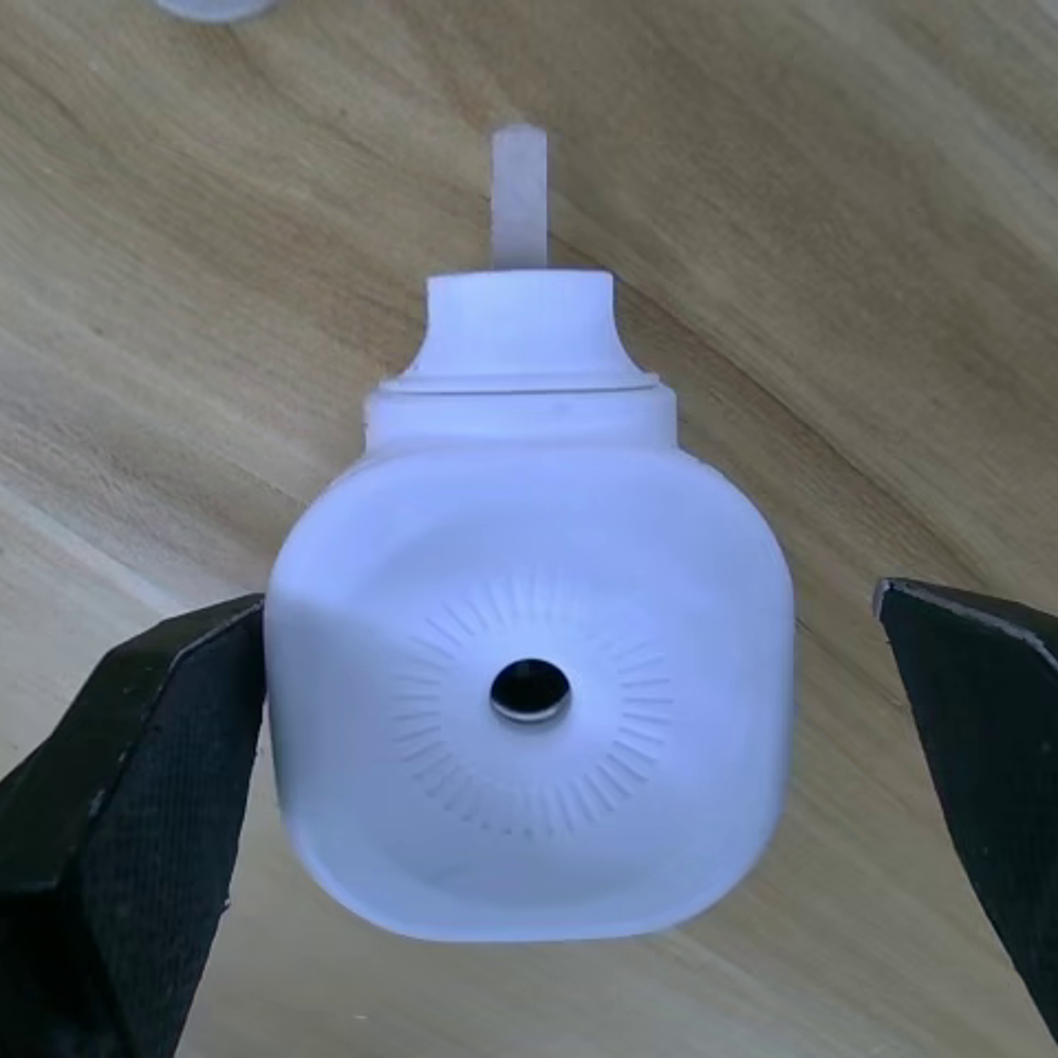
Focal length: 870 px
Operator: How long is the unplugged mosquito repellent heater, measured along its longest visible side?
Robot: Approximately 97 mm
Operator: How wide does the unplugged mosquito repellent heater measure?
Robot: Approximately 47 mm
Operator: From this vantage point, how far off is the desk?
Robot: Approximately 118 mm
